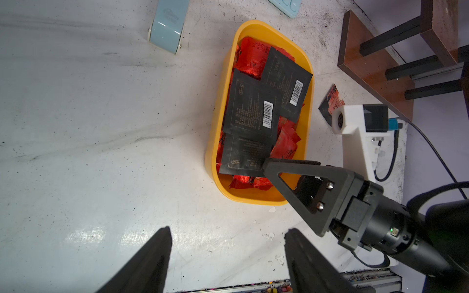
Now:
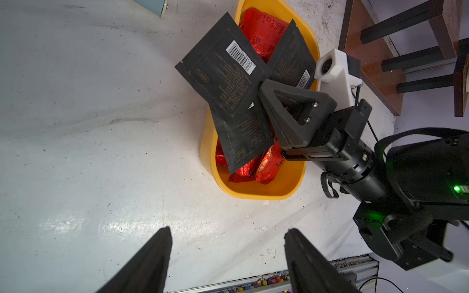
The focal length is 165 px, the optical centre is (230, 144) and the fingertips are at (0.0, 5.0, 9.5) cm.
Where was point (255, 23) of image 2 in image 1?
[251, 50]
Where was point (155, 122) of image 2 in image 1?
[171, 139]
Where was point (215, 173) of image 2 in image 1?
[217, 180]
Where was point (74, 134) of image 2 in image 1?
[108, 151]
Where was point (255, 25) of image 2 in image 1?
[251, 52]
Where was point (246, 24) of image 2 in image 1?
[243, 50]
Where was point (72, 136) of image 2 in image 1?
[107, 153]
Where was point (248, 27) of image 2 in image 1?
[245, 53]
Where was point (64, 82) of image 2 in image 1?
[102, 111]
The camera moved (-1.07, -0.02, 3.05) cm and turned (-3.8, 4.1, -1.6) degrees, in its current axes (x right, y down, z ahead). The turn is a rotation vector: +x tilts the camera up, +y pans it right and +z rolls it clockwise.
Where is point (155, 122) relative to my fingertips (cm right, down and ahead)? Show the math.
In image 1: (171, 139)
Lens distortion: small
Corrected for the turn = (171, 139) rotated by (3.8, -4.1, 1.6) degrees = (157, 126)
Parallax in y = 126 − 122 = 4 px, too small to triangulate
Depth by eye ≈ 20.4 cm
Right of the camera ≈ -9.3 cm
Down from the camera ≈ -2.5 cm
Offset = (right, down, depth) − fingertips = (-9.3, -2.5, 20.4) − (0.0, 5.0, 9.5) = (-9.3, -7.5, 10.9) cm
Would closing now pinch that exact spot? no
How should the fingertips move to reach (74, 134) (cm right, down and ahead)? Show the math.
In image 1: (108, 151)
Lens distortion: small
Corrected for the turn = (108, 151) rotated by (3.8, -4.1, 1.6) degrees = (89, 136)
Parallax in x = 89 − 74 = 15 px
Pixels from centre = 89 − 230 = -141 px
Depth = (focal length × move right − pixels from centre × move ahead) ÷ parallax = (165 × (-1.07) − (-141) × 3.05) ÷ 15 = (-176.55 − (-430.05)) ÷ 15 = 253.5 ÷ 15 = 16.9 cm
Right of the camera = (x − centre x) × depth ÷ focal length = (74 − 230) × 16.9 ÷ 165 = -16.0 cm
Down from the camera = (y − centre y) × depth ÷ focal length = (134 − 144) × 16.9 ÷ 165 = -1.0 cm
Offset = (right, down, depth) − fingertips = (-16.0, -1.0, 16.9) − (0.0, 5.0, 9.5) = (-16.0, -6.0, 7.4) cm
Would closing now pinch that exact spot? no
